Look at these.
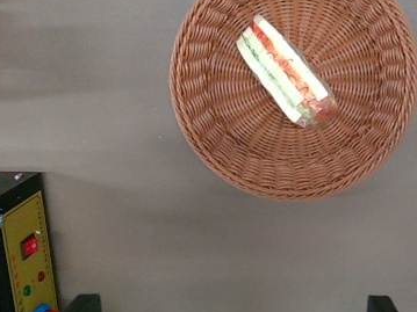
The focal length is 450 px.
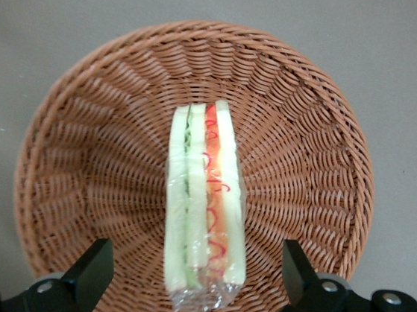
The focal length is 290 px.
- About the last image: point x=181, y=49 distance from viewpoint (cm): 23.4
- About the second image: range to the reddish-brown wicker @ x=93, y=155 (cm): 27.3
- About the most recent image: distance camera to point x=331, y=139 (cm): 24.7
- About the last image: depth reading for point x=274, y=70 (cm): 23.8
